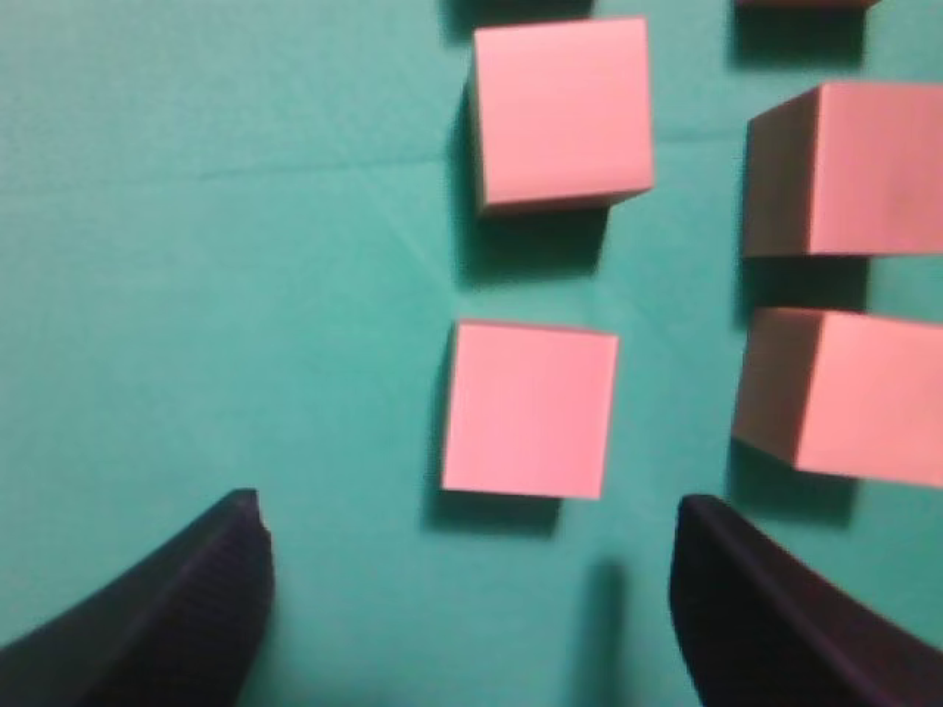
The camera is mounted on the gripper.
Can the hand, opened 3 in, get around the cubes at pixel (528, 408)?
yes
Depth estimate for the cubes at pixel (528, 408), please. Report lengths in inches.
5
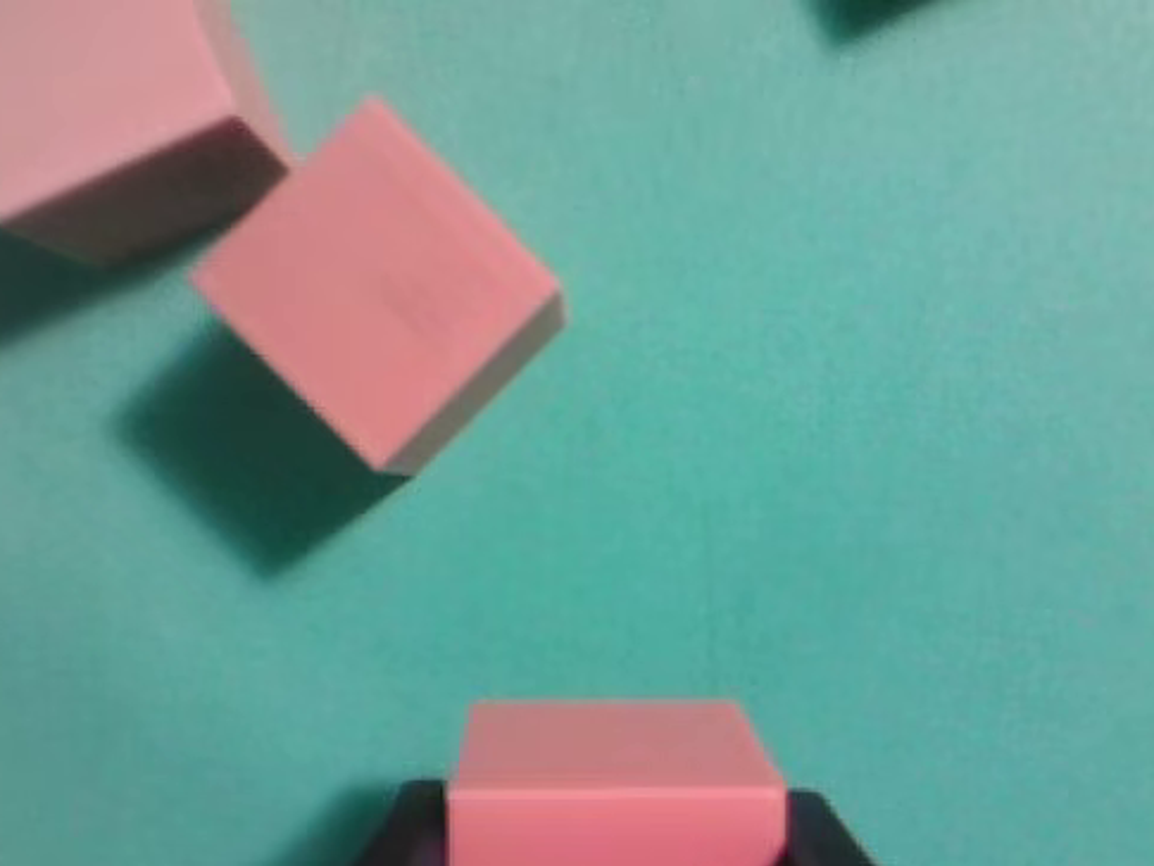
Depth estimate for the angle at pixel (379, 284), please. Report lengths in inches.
5
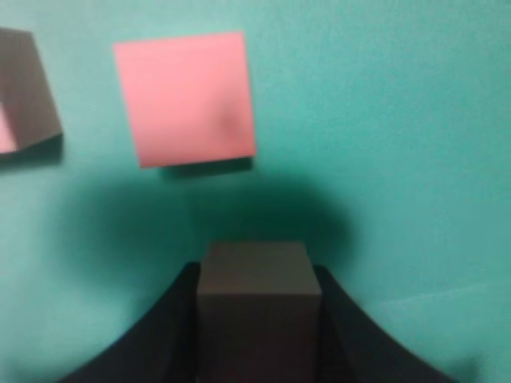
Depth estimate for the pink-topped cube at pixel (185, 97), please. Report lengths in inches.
4
